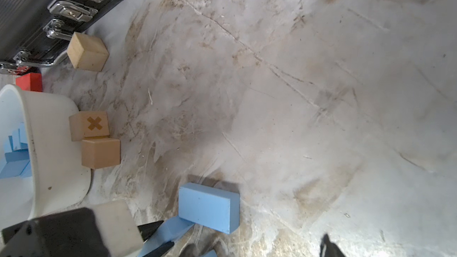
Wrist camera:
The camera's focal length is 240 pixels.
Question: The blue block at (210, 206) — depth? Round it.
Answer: Around 8 in

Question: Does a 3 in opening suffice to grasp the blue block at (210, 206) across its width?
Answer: Yes

